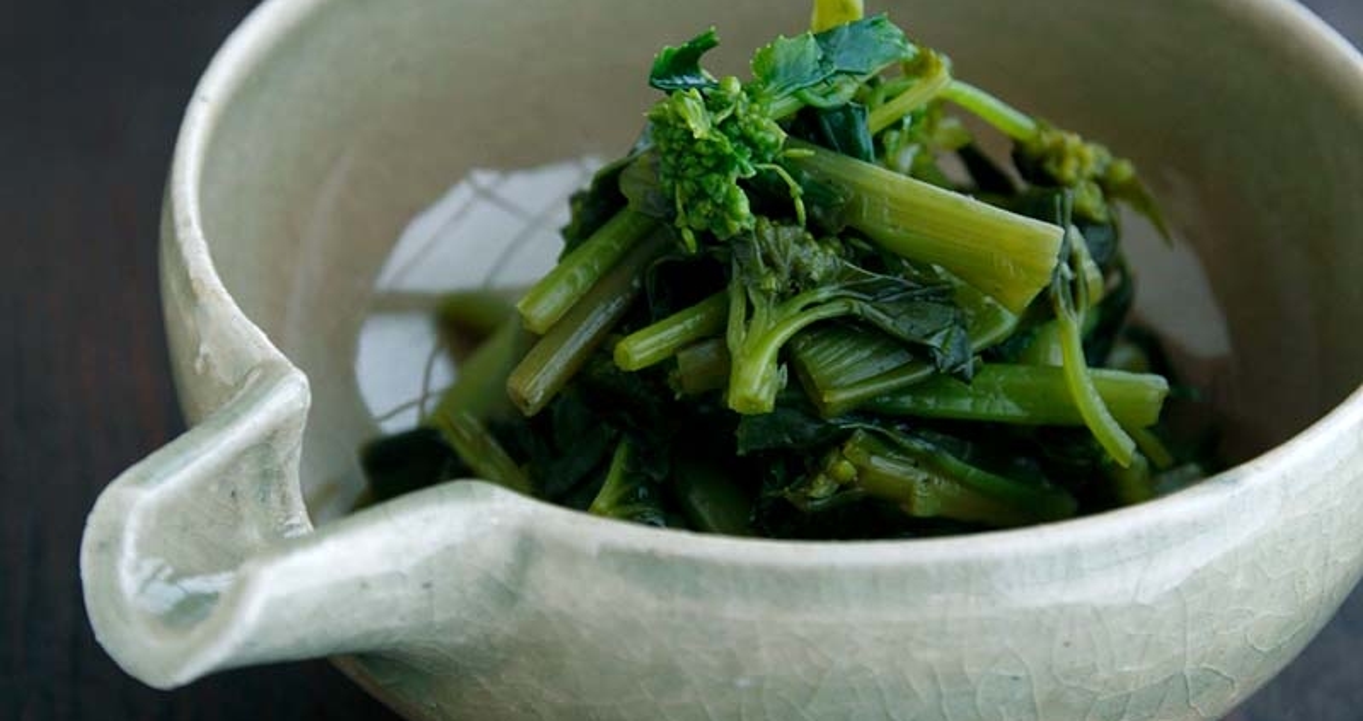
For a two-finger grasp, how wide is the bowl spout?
0.033 metres
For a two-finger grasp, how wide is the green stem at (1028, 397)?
0.008 metres
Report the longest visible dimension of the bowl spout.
0.048 metres
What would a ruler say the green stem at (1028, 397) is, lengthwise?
0.041 metres
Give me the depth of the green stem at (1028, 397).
0.331 metres
